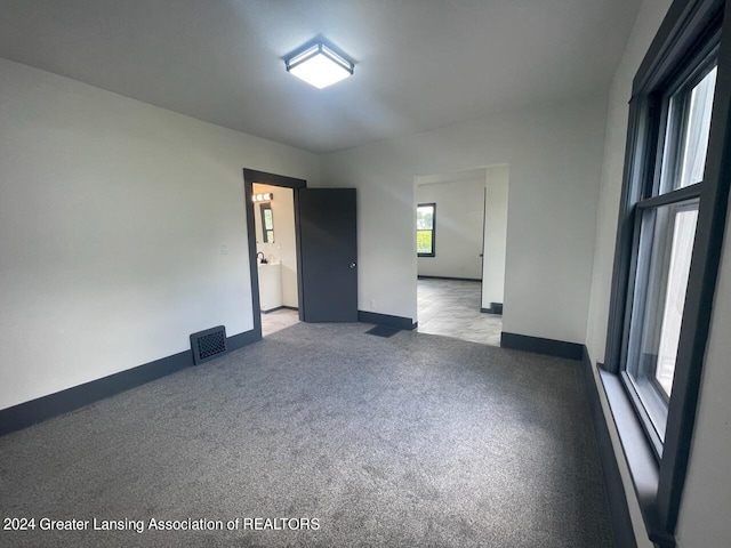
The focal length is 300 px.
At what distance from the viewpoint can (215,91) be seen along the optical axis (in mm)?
2555

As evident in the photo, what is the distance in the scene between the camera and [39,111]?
2.18 m

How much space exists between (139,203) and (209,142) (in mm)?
1015

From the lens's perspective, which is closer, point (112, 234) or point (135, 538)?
point (135, 538)

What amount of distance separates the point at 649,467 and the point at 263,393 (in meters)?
2.49

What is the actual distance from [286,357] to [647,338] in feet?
10.0

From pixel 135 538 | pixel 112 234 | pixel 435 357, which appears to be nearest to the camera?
pixel 135 538

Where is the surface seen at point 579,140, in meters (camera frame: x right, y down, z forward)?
(2.05, -1.27, 2.87)

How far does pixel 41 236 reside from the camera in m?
2.23

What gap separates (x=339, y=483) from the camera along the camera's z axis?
5.45ft

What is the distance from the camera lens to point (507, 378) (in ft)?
9.11

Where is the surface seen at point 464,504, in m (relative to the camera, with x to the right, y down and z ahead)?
(0.50, 1.17, 1.52)

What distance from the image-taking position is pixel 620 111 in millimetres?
2123

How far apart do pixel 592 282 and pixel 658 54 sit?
6.99 feet

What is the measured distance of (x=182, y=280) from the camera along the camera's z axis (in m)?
3.11

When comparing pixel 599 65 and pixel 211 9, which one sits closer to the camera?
pixel 211 9

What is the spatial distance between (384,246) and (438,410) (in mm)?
2483

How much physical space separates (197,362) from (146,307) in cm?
78

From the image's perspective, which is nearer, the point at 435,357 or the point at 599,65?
the point at 599,65

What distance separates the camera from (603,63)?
223 centimetres

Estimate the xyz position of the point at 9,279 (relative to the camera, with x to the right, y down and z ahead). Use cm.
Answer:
(-251, 4, 211)

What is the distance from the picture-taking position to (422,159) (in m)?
3.79

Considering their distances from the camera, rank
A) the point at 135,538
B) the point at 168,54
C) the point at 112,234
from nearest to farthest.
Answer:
1. the point at 135,538
2. the point at 168,54
3. the point at 112,234
